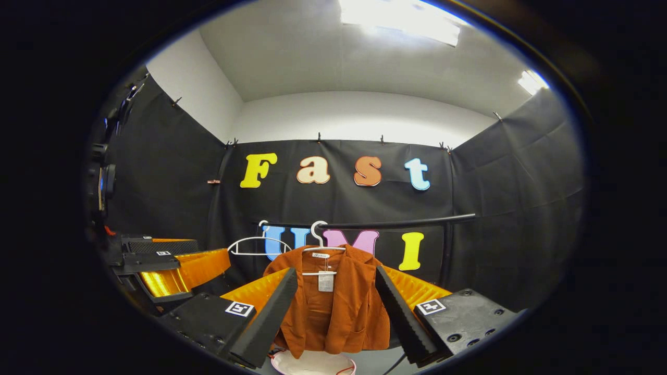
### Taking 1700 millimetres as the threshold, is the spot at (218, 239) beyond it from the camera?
no

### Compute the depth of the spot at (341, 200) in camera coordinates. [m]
Roughly 1.083 metres from the viewpoint.

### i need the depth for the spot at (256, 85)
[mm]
Roughly 1815 millimetres from the viewpoint.

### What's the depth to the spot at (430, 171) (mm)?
The spot at (430, 171) sits about 1132 millimetres away.

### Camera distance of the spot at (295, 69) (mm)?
The depth is 1593 millimetres.

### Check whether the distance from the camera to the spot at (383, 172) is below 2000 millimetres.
yes

